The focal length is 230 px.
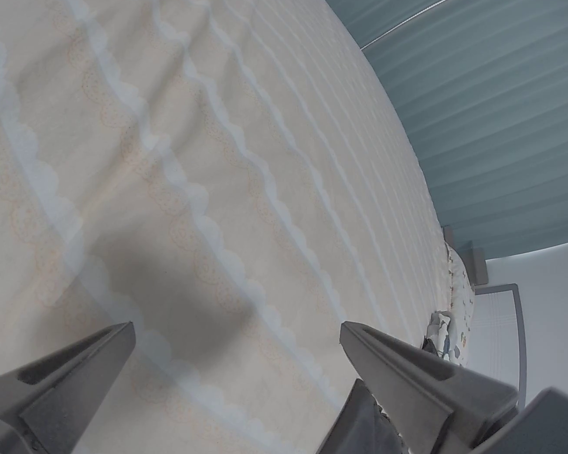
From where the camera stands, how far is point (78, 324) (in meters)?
0.079

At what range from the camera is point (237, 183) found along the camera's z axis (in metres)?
0.175

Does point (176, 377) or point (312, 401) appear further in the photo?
point (312, 401)

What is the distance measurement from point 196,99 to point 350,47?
34.87 inches

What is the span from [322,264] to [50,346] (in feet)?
0.766

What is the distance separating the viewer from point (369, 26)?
3.352 ft

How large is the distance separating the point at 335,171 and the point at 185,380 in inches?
11.37

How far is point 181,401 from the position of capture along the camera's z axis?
0.111 meters

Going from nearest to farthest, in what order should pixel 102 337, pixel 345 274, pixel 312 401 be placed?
pixel 102 337
pixel 312 401
pixel 345 274

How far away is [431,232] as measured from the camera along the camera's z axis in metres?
0.898

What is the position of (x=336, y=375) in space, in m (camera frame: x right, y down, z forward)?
(0.065, 0.167, 0.234)

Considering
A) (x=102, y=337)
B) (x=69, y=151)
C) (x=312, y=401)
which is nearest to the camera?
(x=102, y=337)

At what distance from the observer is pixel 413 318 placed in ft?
1.641

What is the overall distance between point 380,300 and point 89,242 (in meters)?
0.383

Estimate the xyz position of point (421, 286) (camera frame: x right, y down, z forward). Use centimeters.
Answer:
(39.8, 16.8, 60.8)

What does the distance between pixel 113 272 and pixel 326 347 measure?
0.213m

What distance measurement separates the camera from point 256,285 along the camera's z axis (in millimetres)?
172

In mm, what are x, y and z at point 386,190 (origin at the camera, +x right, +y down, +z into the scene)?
(224, -77, 482)

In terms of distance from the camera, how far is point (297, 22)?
38.7cm

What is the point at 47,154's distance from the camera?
0.076 m

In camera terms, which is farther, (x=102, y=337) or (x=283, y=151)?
(x=283, y=151)

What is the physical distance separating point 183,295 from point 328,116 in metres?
0.333
